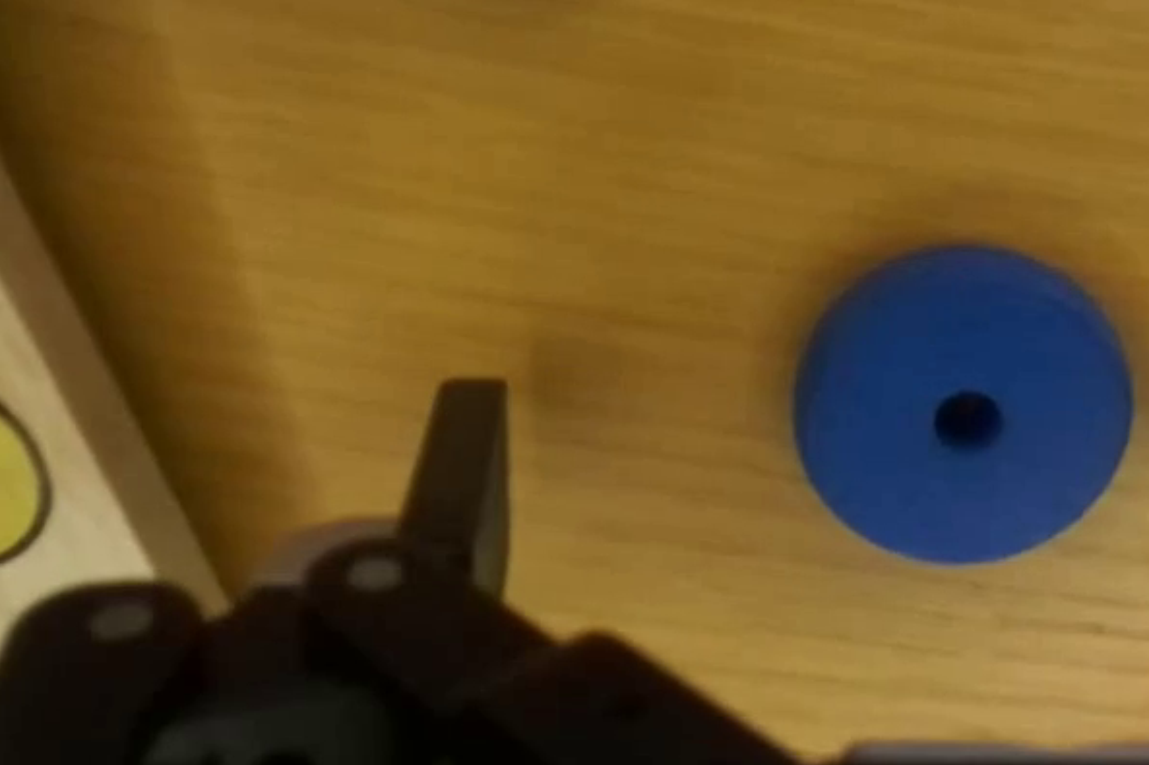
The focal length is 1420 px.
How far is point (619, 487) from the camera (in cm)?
17.1
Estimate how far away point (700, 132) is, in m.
0.156
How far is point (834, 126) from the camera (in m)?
0.155
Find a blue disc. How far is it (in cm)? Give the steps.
Position in the image: (898, 463)
Endpoints: (793, 404), (1134, 404)
Size in pixels = 1134 - 793 = 341 px
Actual size ~ 3.7 cm
Distance = focal length * actual size / size in pixels = 1420 * 3.7 / 341 = 15.4 cm
